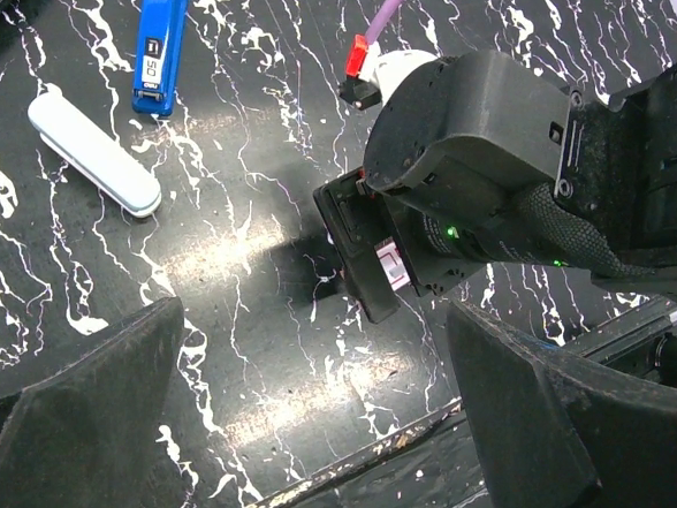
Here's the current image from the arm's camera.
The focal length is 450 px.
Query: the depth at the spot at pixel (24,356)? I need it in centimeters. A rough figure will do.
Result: 32 centimeters
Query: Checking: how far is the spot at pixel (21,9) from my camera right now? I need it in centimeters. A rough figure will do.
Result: 36 centimeters
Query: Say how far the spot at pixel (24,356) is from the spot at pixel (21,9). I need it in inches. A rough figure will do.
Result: 11 inches
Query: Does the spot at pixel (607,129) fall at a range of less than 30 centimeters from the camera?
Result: Yes
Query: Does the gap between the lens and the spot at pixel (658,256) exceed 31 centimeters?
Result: No
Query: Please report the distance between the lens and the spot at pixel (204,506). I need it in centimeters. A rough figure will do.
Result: 34 centimeters
